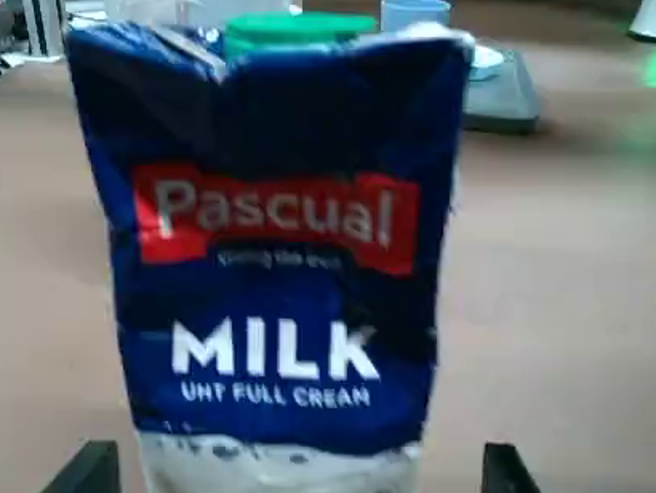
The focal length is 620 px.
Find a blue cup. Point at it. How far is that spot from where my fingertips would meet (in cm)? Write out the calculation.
Where the fingertips would meet: pixel (304, 452), depth ≈ 15.6 cm
Blue cup: pixel (400, 10), depth ≈ 67.5 cm
Forward = object depth - fingertip depth = 67.5 - 15.6 = 51.9 cm
Right of the fingertips ≈ 7.8 cm
Down from the fingertips ≈ -31.2 cm
Total distance = √(forward² + right² + down²) = √(51.9² + 7.8² + (-31.2)²) = 61.1 cm
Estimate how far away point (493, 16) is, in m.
1.316
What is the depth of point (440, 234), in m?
0.113
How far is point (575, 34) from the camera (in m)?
1.197
